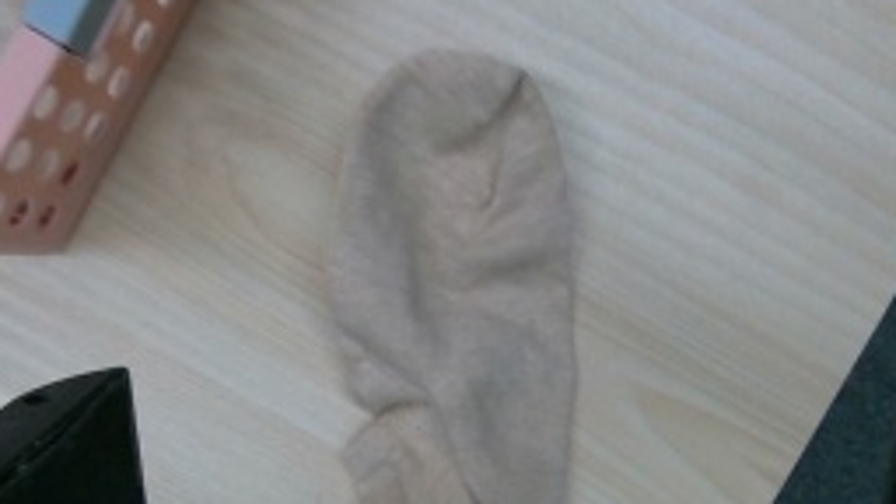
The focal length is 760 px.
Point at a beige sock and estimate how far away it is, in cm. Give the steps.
Pixel: (453, 285)
Edges: (337, 323), (572, 323)
Span in pixels = 572 - 337 = 235 px
Real span ≈ 7.6 cm
Depth = focal length × real span / span in pixels = 760 × 7.6 / 235 = 24.6 cm
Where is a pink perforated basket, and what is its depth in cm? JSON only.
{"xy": [29, 201], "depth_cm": 20.6}
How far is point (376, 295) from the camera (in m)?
0.245
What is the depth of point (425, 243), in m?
0.245
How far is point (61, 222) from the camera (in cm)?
23.1
